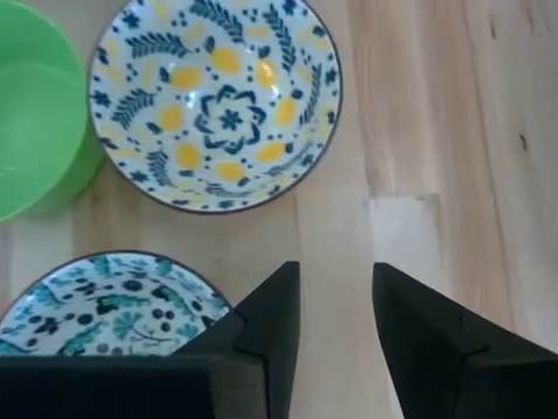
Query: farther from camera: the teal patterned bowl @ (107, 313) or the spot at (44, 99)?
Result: The spot at (44, 99), it's more distant.
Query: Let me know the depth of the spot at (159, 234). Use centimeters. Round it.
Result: I'd say 23 centimeters.
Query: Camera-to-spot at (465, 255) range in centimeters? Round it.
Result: Estimated at 22 centimeters.
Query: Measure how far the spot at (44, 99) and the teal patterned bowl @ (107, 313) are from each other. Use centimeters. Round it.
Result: ~14 centimeters
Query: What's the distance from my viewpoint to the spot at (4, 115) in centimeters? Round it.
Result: Maybe 24 centimeters.
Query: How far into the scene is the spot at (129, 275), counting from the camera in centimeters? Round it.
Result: Its depth is about 19 centimeters.
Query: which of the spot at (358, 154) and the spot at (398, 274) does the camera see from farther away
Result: I'd go with the spot at (358, 154).
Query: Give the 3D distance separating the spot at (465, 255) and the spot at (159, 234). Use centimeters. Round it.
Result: Approximately 18 centimeters.
